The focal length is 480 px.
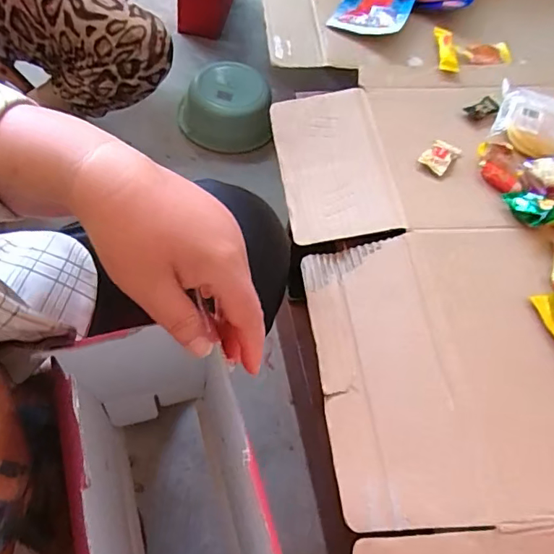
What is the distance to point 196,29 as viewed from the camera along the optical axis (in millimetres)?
1452

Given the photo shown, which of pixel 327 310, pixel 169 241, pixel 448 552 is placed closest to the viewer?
pixel 169 241

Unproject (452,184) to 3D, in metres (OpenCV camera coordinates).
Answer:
(0.194, -0.101, 0.579)

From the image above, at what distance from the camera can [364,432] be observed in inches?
17.15

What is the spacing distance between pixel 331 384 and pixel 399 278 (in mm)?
131

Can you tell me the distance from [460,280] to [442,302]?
0.032m

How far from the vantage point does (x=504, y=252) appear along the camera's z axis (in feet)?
1.747

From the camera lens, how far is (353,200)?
552mm

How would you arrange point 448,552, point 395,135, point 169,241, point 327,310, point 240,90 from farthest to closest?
1. point 240,90
2. point 395,135
3. point 327,310
4. point 448,552
5. point 169,241

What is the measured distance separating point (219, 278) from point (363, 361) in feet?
0.795

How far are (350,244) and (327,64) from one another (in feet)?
0.924

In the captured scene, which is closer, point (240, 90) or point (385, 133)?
point (385, 133)

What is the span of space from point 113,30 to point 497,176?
0.594m

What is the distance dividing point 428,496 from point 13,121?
0.411m

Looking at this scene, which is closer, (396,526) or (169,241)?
(169,241)

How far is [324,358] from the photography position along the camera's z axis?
464 mm

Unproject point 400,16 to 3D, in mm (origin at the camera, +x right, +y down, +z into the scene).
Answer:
(157, -340, 688)

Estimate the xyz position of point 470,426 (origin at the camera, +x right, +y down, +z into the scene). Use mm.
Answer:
(164, 131, 426)

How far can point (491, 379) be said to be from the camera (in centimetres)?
44.6

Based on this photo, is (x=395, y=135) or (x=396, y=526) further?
(x=395, y=135)

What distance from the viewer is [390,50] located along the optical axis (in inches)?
27.22

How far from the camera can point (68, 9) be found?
752mm

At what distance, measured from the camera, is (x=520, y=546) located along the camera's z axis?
0.385 metres
